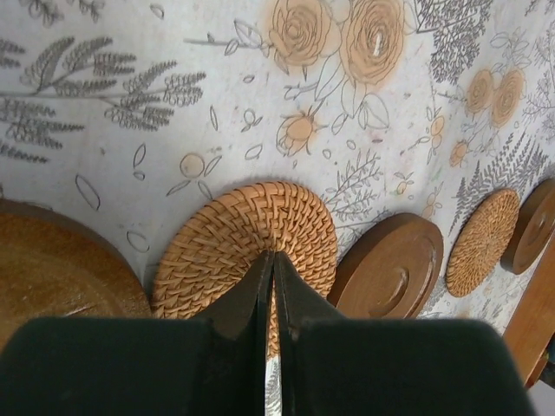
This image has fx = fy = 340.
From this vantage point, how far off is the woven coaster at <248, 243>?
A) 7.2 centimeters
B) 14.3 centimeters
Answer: B) 14.3 centimeters
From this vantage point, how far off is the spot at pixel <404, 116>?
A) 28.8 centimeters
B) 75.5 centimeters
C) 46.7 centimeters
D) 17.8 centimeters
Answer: D) 17.8 centimeters
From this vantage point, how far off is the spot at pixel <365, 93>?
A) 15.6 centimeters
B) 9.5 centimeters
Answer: A) 15.6 centimeters
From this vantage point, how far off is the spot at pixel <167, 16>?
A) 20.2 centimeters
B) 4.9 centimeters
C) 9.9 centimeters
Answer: C) 9.9 centimeters
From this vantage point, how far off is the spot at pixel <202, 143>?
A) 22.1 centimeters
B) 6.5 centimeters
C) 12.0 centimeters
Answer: C) 12.0 centimeters
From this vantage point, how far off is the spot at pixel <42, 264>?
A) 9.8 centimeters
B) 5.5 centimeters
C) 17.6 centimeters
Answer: A) 9.8 centimeters
